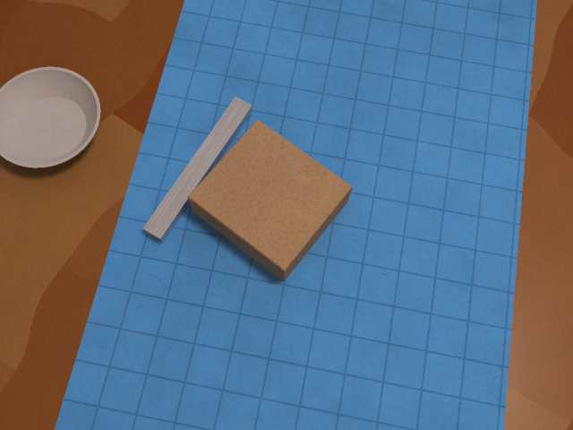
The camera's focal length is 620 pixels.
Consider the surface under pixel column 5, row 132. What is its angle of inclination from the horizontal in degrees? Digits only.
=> 50
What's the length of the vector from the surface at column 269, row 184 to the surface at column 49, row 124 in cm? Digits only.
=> 18.4
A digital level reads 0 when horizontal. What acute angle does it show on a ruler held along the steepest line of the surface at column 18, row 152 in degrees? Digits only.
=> 50
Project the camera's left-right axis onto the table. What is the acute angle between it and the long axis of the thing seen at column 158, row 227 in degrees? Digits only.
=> 59
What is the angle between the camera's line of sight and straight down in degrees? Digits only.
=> 19
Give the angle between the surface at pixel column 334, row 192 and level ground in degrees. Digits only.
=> 0
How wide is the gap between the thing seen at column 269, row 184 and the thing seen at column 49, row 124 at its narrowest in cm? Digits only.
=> 8.9
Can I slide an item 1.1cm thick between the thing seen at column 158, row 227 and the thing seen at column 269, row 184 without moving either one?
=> no
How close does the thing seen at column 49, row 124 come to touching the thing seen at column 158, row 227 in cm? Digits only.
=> 6.9
